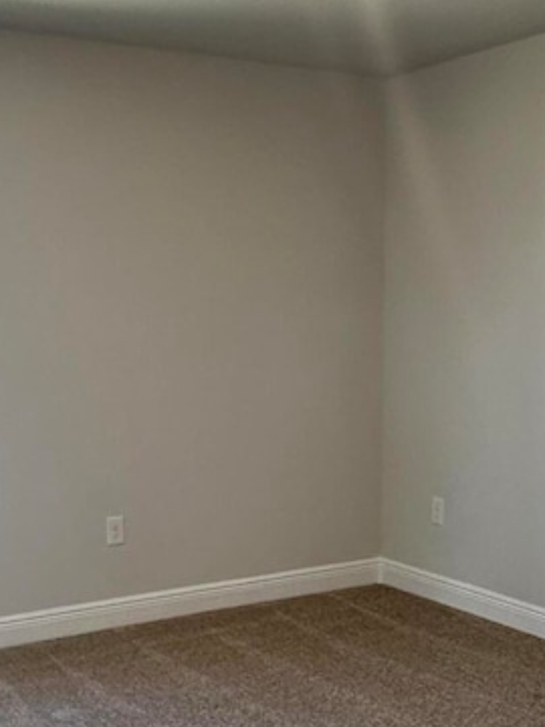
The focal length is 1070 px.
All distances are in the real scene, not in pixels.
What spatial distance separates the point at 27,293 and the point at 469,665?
2.21 meters

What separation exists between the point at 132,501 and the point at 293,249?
132cm

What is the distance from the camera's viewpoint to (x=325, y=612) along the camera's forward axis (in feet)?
15.1

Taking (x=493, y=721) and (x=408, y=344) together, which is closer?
(x=493, y=721)

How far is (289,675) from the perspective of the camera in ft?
12.5

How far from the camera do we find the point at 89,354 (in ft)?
14.3

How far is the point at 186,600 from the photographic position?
4.60 meters

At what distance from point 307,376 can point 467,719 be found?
1934 millimetres

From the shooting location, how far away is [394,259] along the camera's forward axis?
5.03 m

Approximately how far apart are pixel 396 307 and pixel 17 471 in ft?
6.24

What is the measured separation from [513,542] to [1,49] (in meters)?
2.75

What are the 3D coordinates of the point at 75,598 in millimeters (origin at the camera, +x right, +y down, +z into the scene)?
(-819, 980, 4354)

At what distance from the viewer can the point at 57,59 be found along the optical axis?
14.0 ft

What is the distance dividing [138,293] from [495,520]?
177 cm

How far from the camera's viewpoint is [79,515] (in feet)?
14.3

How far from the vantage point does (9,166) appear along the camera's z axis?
4.18 meters

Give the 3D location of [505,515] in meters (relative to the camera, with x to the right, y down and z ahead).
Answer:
(0.99, 0.65, 4.44)

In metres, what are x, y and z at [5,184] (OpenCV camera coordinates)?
(-1.00, -0.65, 4.17)

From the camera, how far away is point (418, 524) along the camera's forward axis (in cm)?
492

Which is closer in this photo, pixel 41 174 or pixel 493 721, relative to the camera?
pixel 493 721
